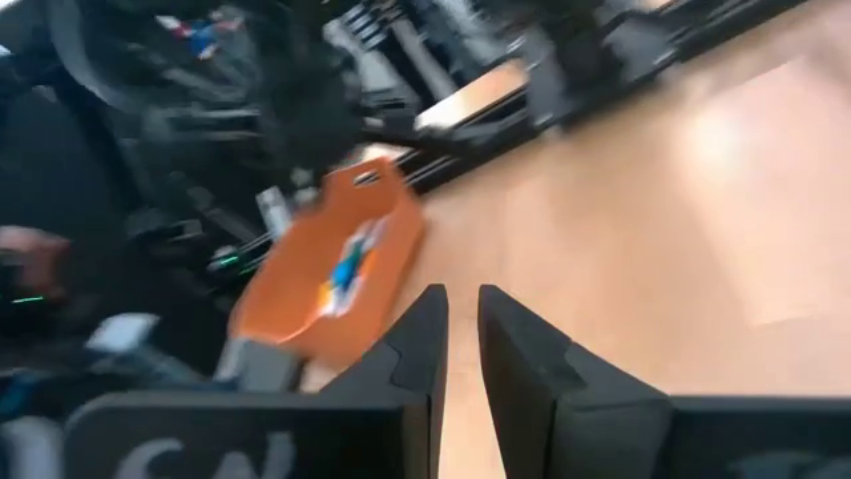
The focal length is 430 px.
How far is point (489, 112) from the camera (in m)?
0.50
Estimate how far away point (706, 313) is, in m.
0.25
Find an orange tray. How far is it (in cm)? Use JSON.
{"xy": [275, 318], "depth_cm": 45.5}
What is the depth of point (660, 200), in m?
0.31
